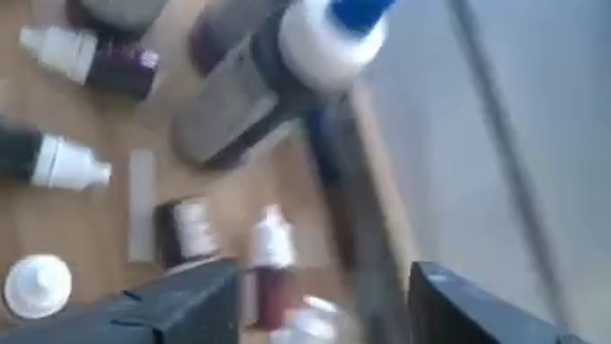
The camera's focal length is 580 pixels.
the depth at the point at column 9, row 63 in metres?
0.20 m

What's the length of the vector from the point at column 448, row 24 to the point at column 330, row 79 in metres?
1.62 m

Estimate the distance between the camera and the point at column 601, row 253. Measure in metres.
1.76 m

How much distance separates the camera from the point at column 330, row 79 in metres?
0.18 m

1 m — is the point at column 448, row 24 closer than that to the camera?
No

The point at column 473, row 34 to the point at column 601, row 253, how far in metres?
0.75 m

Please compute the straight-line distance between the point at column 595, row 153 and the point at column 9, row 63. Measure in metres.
1.98 m

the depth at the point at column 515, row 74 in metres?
1.79 m

